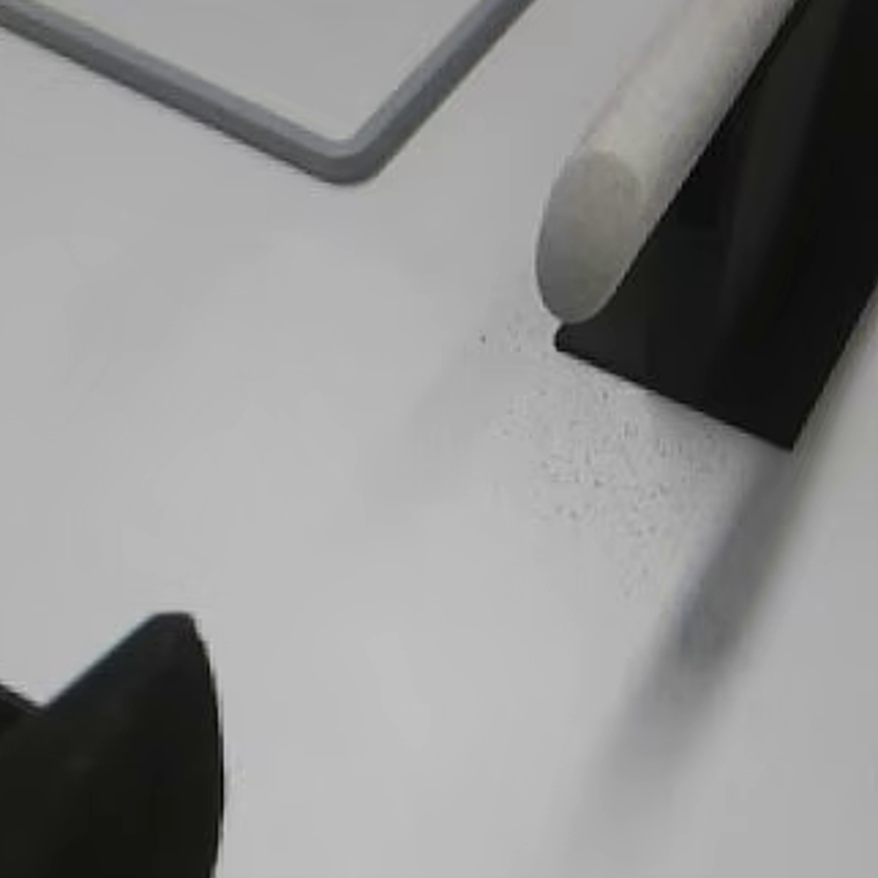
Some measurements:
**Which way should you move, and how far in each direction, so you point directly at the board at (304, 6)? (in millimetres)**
84 left and 14 up

